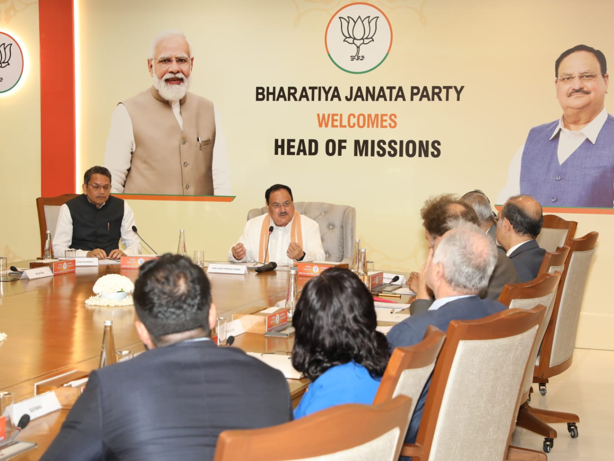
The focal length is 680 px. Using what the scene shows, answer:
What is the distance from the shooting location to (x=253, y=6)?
20.5 ft

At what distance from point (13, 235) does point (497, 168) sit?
4.70 metres

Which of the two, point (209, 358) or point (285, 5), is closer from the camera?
point (209, 358)

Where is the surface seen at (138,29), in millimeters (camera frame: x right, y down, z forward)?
(-1608, -1916, 6470)

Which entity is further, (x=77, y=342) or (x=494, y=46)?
(x=494, y=46)

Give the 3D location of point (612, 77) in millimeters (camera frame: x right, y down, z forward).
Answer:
(2468, -1240, 5550)

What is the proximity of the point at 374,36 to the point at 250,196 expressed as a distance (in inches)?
71.3

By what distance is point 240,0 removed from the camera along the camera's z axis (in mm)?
6272

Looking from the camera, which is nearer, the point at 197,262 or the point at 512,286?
the point at 512,286

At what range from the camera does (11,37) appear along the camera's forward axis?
6.68 meters

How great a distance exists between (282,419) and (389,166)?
4820mm

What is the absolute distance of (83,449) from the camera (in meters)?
1.27

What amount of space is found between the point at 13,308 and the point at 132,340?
2.73 feet

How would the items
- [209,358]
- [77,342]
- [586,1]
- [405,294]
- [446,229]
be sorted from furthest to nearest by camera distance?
[586,1], [405,294], [446,229], [77,342], [209,358]

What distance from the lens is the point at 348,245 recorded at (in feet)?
16.7

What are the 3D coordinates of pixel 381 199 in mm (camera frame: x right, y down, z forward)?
(663, -280, 6090)

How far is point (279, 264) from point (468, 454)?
3045mm

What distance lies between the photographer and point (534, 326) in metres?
1.94

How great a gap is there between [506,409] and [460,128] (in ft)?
14.0

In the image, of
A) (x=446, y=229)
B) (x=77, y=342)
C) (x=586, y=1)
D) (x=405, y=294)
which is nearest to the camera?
(x=77, y=342)

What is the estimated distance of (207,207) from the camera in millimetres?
6438

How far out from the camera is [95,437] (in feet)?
4.19

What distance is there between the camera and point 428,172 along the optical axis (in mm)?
5960
